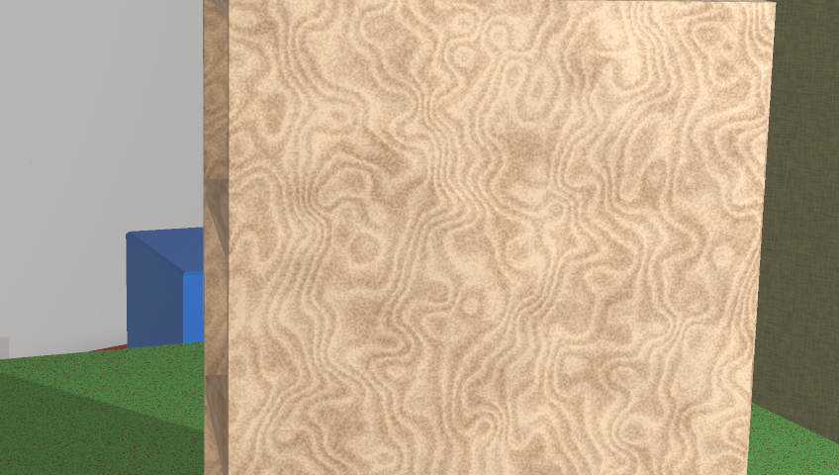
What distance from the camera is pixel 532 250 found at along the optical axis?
1.039 m

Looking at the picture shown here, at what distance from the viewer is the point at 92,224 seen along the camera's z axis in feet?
14.742

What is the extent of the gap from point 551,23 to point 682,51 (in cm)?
8.0

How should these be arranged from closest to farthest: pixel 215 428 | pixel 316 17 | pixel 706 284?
pixel 316 17, pixel 706 284, pixel 215 428

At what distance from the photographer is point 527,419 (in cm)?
106.0

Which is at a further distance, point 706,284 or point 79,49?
point 79,49

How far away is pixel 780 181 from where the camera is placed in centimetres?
392.7

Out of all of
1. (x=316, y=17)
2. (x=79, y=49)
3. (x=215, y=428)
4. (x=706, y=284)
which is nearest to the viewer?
(x=316, y=17)

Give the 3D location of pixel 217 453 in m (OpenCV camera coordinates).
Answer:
(-0.144, 0.154, 1.267)

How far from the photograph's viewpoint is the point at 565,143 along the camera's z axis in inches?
40.54

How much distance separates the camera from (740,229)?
1.060 m

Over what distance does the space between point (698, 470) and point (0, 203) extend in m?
3.431

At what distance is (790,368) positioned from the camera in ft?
13.022

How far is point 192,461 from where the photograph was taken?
153.9 centimetres

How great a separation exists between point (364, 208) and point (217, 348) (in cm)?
27.7

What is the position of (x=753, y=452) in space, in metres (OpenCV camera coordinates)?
(0.300, 0.193, 1.598)

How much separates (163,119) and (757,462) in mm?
3210

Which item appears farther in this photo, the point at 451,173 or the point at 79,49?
the point at 79,49

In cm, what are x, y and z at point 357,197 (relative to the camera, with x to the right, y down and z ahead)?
(-3.5, -2.3, 101.4)

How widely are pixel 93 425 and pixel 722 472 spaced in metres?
0.729

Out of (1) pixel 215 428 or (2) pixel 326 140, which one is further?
(1) pixel 215 428

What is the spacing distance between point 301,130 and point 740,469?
34.4 cm

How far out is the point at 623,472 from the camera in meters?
1.078
